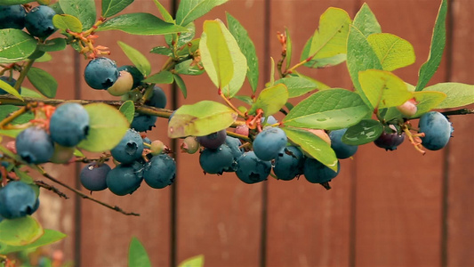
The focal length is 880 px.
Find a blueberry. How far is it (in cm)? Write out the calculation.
Location: (69, 125)
Edge pixels: (61, 145), (77, 103)
Apparent size = √((77 - 61)² + (145 - 103)²) = 45 px
Physical size ≈ 1.4 cm
Depth = focal length × physical size / apparent size = 880 × 1.4 / 45 = 27.4 cm
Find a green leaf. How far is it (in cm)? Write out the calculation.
Location: (140, 25)
Edge pixels: (100, 25), (185, 28)
Apparent size = √((185 - 100)² + (28 - 25)²) = 85 px
Physical size ≈ 3.6 cm
Depth = focal length × physical size / apparent size = 880 × 3.6 / 85 = 37.3 cm
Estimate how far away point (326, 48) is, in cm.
40.5
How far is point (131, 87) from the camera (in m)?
0.394
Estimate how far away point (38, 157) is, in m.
0.285
